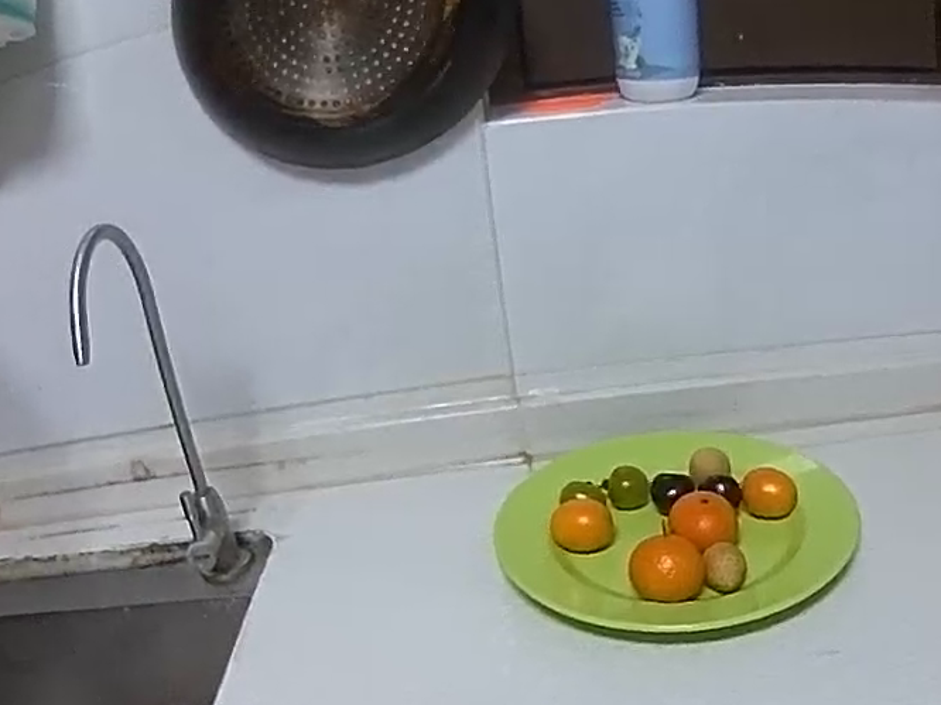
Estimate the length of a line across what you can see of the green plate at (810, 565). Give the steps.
Actual span ≈ 21.5 cm
Opposite edges: (493, 536), (861, 536)
Apparent span = 861 − 493 = 368 px
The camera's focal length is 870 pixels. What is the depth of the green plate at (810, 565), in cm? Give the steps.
Depth = focal length × actual span / apparent span = 870 × 21.5 / 368 = 50.8 cm
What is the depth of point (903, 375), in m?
0.638
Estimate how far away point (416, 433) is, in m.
0.626
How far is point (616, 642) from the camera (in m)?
0.448
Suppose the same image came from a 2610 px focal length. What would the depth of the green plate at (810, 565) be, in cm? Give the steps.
Depth = focal length × actual span / apparent span = 2610 × 21.5 / 368 = 152.5 cm
